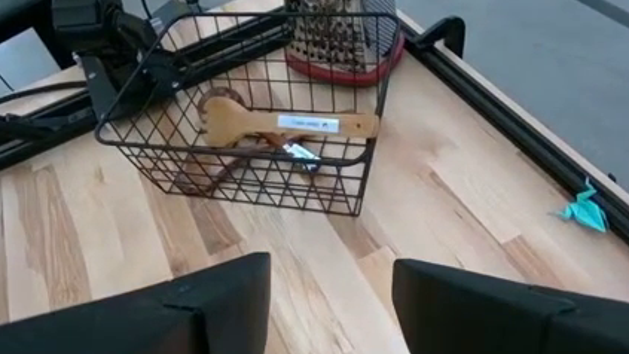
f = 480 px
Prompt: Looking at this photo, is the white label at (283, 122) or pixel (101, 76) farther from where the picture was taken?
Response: Pixel (101, 76)

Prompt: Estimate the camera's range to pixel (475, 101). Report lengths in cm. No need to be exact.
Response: 60 cm

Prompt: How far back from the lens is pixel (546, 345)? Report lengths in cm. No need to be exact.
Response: 6 cm

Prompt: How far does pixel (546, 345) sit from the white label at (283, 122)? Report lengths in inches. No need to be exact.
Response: 18 in

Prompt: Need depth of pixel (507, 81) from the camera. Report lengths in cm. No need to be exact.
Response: 197 cm

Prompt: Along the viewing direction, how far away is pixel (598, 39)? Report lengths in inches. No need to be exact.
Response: 80 in

